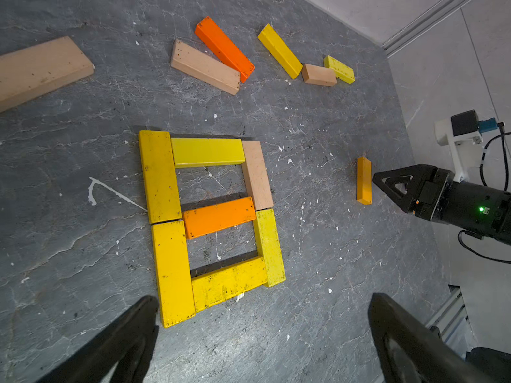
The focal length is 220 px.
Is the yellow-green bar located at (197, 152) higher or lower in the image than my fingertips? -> In the image, the yellow-green bar located at (197, 152) appears higher than the fingertips.
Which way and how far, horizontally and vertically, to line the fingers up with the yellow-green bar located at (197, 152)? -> Just 3.0 inches to the left and 0.3 inches up.
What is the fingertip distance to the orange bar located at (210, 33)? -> 12.9 inches in a straight line.
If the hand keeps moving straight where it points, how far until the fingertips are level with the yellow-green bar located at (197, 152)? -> Around 7.0 inches to go.
